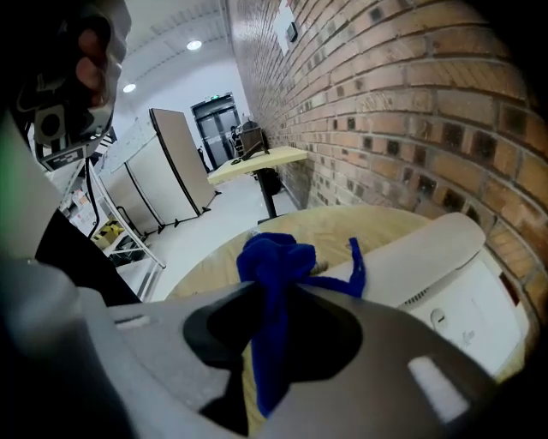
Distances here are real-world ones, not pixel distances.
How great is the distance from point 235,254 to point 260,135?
8.993 feet

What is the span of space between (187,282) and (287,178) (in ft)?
5.38

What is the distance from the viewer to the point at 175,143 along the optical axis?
158.3 cm

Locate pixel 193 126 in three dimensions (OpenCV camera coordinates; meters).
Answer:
(-3.549, -3.986, 4.310)

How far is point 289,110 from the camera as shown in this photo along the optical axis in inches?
31.97

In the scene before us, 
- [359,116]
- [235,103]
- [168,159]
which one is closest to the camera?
[359,116]

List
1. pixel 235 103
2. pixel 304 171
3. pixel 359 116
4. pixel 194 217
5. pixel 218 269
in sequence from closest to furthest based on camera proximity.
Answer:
pixel 218 269 < pixel 359 116 < pixel 304 171 < pixel 194 217 < pixel 235 103

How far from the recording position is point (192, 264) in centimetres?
120.1

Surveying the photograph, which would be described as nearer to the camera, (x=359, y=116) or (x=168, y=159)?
(x=359, y=116)

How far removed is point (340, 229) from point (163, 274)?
1.79m

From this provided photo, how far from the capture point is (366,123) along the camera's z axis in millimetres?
295

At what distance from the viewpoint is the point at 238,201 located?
2.16 meters

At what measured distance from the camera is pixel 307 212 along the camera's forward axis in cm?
27.1

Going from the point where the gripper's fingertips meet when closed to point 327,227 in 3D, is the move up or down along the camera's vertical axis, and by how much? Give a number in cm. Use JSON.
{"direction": "up", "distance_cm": 3.7}

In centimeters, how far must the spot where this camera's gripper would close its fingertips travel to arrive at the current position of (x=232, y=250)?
13.8

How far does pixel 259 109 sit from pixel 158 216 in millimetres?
2821

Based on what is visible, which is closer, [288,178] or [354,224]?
[354,224]

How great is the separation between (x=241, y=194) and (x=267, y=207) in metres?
1.39

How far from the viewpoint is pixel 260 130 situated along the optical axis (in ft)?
7.46

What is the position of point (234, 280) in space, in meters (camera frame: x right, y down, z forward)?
(-0.061, 0.092, 0.175)

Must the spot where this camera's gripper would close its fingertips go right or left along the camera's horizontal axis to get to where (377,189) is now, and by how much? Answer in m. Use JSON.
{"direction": "right", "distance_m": 0.342}

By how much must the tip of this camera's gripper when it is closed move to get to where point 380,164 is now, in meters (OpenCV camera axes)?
(0.323, -0.217, 0.201)

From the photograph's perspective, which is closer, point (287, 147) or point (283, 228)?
point (283, 228)

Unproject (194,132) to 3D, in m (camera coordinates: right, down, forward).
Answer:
(-3.465, -3.716, 4.414)

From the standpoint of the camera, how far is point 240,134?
2.24 metres

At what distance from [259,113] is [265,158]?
90.75 inches

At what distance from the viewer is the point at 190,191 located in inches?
74.02
